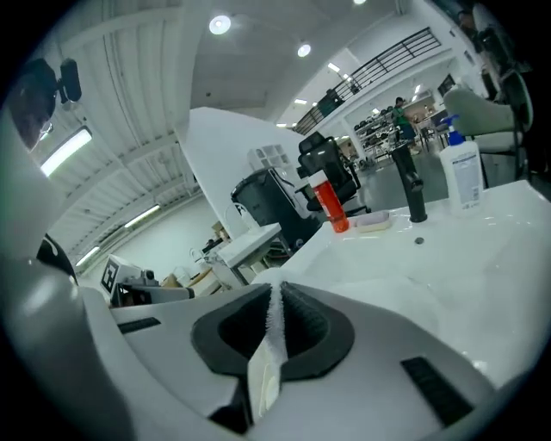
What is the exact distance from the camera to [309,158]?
1522 millimetres

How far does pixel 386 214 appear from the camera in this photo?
0.302 meters

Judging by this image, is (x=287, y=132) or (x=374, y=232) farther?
(x=287, y=132)

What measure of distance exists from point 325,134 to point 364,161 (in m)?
2.217

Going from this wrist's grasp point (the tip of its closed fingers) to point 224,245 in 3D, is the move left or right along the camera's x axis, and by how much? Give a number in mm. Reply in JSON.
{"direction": "left", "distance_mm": 733}

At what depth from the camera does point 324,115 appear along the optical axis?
4.826 metres

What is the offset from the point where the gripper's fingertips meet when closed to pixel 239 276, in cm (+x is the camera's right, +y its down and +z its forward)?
(-24.5, 32.7, 69.9)

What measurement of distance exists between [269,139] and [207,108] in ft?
6.075

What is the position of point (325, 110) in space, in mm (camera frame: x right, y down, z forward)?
(2170, -4869, 4629)

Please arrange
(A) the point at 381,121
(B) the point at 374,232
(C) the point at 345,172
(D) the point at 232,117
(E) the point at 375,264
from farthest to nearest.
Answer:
(A) the point at 381,121, (D) the point at 232,117, (C) the point at 345,172, (B) the point at 374,232, (E) the point at 375,264

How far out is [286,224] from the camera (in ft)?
4.869

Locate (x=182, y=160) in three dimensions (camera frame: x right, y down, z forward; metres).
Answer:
(-2.055, -1.258, 2.288)

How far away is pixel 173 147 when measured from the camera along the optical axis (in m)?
1.996

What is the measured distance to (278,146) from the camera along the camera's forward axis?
3.176 metres

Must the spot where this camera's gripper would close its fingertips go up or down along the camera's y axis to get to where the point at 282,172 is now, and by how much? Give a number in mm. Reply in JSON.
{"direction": "up", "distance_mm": 659}

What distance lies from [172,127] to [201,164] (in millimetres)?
887

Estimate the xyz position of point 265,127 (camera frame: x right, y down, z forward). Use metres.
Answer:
(-0.343, -2.619, 3.275)

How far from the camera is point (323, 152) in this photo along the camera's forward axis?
139.9 centimetres

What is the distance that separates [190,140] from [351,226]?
2.164 meters

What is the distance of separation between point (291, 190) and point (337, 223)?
1269 millimetres

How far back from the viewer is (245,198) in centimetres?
151.8

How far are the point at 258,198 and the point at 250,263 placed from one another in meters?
0.740

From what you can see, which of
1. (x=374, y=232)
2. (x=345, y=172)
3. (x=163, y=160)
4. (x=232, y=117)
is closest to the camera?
(x=374, y=232)

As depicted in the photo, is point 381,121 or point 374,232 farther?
point 381,121

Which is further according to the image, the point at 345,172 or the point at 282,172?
the point at 282,172

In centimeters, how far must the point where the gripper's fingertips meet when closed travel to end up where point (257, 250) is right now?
82.9

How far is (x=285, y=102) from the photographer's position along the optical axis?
509.6 centimetres
